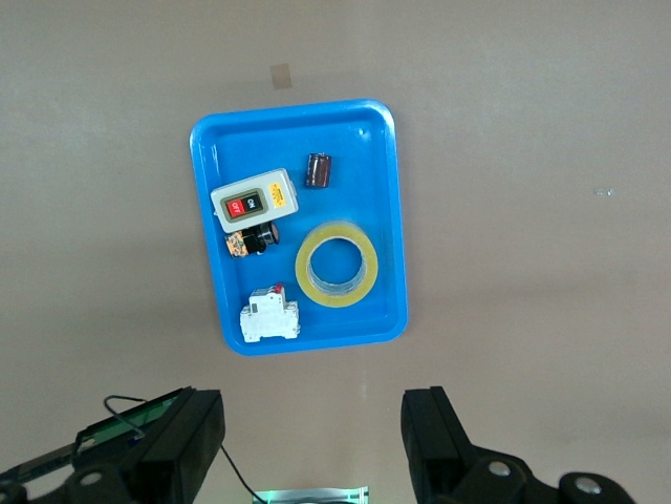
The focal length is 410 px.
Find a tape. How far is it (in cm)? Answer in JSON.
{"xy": [348, 293], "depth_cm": 55.1}
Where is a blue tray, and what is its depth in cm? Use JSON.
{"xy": [236, 146], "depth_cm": 54.6}
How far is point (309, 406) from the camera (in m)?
0.638
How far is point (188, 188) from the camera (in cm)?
55.8
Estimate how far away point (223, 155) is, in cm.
54.8
